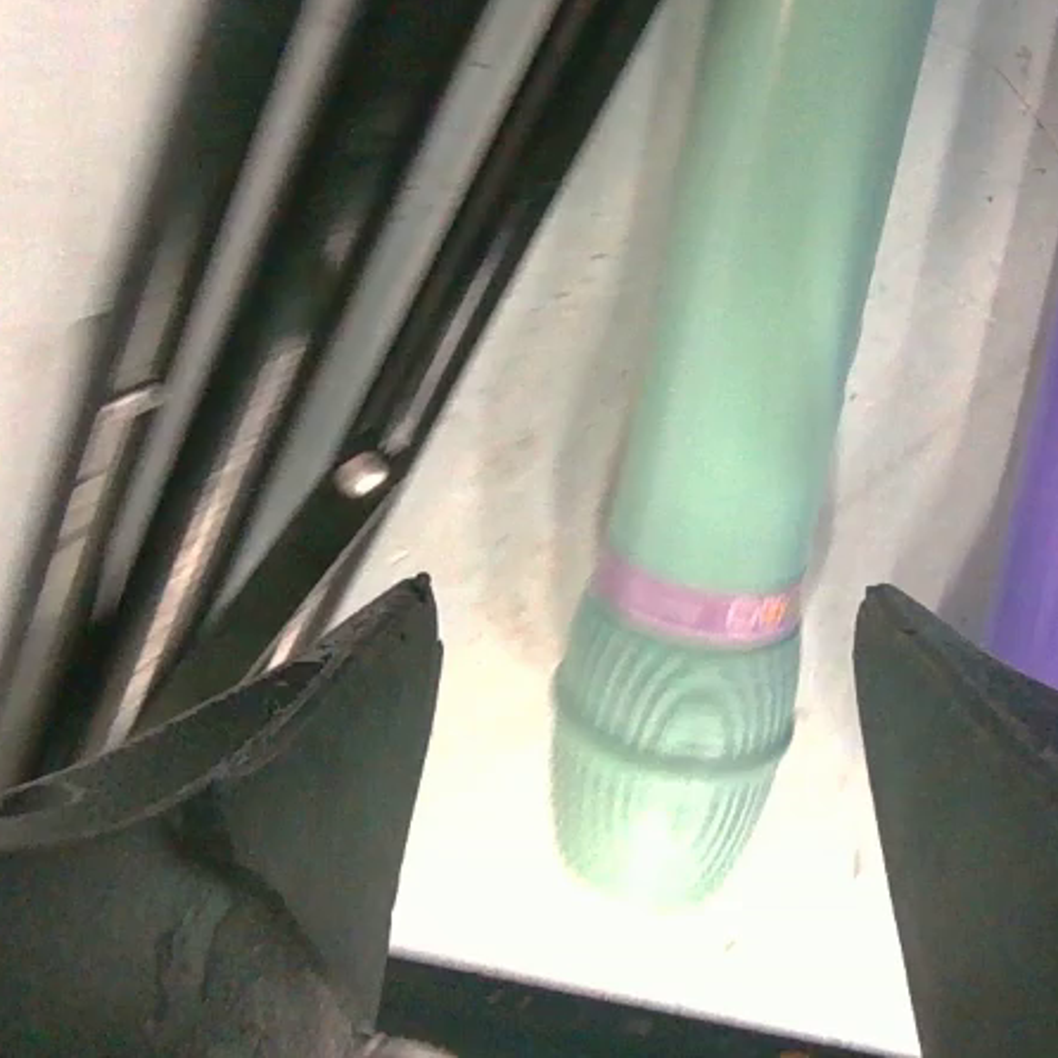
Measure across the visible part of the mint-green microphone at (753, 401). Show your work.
Physical span ≈ 3.1 cm
Edges: (646, 380), (835, 418)
Apparent span = √((835 − 646)² + (418 − 380)²) = 193 px
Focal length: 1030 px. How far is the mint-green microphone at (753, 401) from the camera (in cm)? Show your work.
Depth = focal length × physical span ÷ apparent span = 1030 × 3.1 ÷ 193 = 16.5 cm
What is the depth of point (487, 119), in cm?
14.6
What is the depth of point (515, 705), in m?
0.225
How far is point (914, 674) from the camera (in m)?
0.116
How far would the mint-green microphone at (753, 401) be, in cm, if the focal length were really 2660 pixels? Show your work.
Depth = focal length × physical span ÷ apparent span = 2660 × 3.1 ÷ 193 = 42.7 cm
